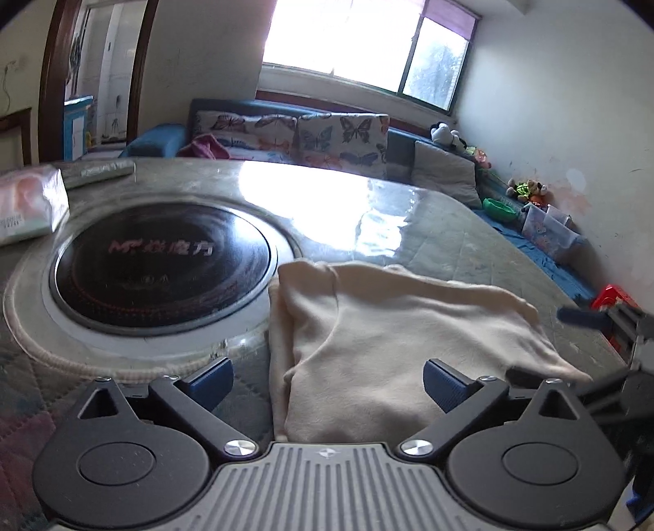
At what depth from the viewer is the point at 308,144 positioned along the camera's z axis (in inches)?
67.34

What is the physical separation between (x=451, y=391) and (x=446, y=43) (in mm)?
3539

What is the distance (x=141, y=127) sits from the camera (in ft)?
4.90

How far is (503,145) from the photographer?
2182 millimetres

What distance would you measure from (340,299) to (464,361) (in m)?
0.10

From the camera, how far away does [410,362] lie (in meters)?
0.19

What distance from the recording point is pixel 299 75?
210.0cm

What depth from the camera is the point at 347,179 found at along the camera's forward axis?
0.59 meters

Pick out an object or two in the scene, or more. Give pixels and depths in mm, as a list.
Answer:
- folded cream garment (404,339): 207 mm

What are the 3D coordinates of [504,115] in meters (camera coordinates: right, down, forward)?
(1.601, -1.557, 2.100)

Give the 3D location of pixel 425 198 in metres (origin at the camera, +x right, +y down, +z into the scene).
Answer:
(0.210, -0.191, 0.618)

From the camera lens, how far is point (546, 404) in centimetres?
6.7

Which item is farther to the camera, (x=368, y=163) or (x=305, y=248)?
(x=368, y=163)

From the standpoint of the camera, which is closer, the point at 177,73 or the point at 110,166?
the point at 110,166

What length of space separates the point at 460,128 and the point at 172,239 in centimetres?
327.0

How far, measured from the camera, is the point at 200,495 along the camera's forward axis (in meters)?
0.04

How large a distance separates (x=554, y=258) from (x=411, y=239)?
5.994ft

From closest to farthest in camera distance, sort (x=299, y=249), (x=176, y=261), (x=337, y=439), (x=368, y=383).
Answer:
(x=337, y=439), (x=368, y=383), (x=176, y=261), (x=299, y=249)
